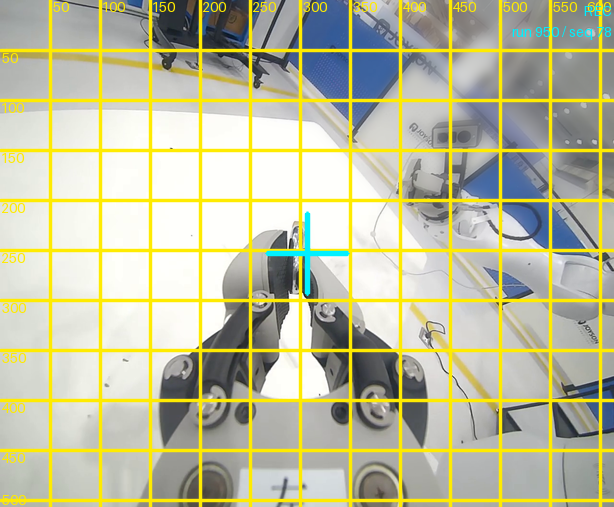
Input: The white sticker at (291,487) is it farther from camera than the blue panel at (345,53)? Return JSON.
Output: {"estimate": false}
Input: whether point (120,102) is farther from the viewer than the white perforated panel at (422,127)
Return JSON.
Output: {"estimate": false}
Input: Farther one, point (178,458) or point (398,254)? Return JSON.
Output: {"estimate": "point (398,254)"}
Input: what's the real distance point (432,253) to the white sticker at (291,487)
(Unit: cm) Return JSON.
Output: {"estimate_cm": 294}
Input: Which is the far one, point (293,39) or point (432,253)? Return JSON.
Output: {"estimate": "point (293,39)"}
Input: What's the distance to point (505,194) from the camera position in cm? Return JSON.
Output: {"estimate_cm": 245}
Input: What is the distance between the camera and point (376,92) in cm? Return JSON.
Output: {"estimate_cm": 273}
